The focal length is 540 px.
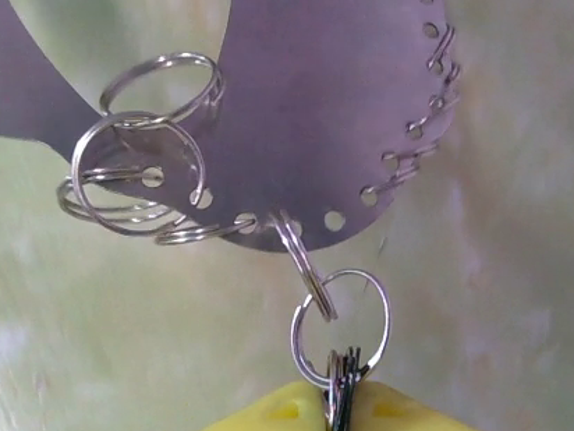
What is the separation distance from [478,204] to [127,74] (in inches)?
4.74

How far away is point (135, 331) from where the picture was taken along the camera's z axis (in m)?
0.162

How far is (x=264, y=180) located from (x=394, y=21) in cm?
6.6

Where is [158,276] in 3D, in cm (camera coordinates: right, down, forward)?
(-3.7, 1.8, 16.2)

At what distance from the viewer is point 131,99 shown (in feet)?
0.511

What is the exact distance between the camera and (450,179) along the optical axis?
18.1 cm

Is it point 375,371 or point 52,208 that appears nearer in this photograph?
point 52,208

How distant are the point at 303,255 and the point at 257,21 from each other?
0.071 m

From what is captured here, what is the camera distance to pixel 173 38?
157mm

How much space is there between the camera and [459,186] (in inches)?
7.15

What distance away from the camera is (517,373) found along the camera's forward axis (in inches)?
7.64

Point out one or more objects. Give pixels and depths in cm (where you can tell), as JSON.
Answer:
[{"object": "keyring", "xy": [298, 258]}, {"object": "black-and-silver key", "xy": [344, 373], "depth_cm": 9.1}, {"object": "small split ring", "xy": [343, 321]}]

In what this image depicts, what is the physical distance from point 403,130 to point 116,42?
0.294 feet

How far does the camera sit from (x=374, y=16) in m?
0.165

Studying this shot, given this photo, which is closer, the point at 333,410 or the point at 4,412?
the point at 333,410

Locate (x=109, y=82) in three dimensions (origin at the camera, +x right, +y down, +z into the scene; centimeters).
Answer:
(-4.9, -3.7, 15.4)

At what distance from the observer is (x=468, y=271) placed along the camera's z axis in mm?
186

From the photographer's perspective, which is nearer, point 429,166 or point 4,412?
point 4,412
